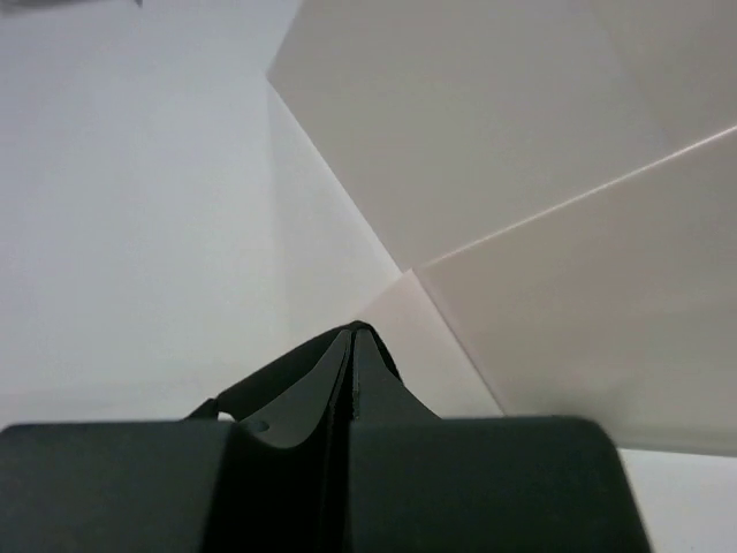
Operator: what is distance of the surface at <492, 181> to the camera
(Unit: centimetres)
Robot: 89.1 cm
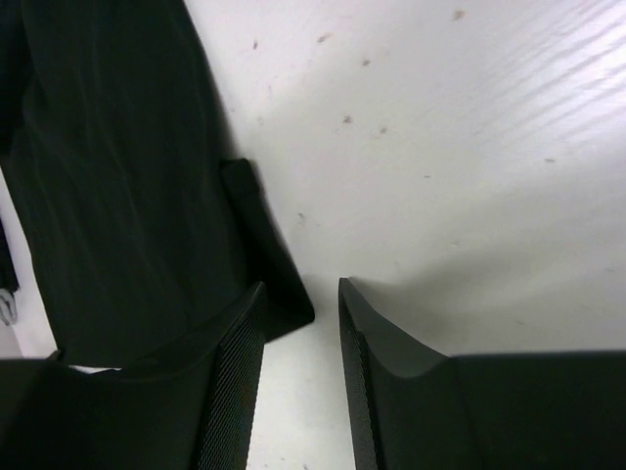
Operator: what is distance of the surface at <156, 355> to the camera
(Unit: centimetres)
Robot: 8.2 cm
